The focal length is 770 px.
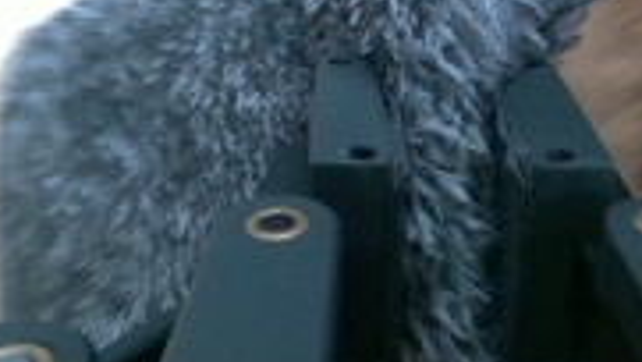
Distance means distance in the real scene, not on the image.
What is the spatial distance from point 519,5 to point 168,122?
5.4 cm

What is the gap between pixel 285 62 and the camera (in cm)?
11.4

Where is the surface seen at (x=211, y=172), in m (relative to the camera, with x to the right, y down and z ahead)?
(-0.015, -0.001, 0.110)

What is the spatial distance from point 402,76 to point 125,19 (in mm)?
55

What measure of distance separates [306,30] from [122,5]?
0.122ft

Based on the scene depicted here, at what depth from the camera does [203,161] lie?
4.39 inches

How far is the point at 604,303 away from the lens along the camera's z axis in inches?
2.98

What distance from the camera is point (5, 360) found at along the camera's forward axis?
6.6cm

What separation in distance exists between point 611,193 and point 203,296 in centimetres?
4.4

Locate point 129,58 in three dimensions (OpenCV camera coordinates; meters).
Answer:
(-0.030, -0.020, 0.124)

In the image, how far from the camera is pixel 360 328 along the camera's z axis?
8.8cm

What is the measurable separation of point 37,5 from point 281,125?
24.7cm

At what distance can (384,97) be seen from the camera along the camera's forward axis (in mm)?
95

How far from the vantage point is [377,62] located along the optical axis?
10.0 cm

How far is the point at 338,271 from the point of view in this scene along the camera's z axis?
0.071 metres

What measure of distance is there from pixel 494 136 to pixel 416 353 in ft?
0.089

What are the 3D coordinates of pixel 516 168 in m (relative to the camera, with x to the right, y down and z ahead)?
(0.022, -0.001, 0.085)

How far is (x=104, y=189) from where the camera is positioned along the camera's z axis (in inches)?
4.54
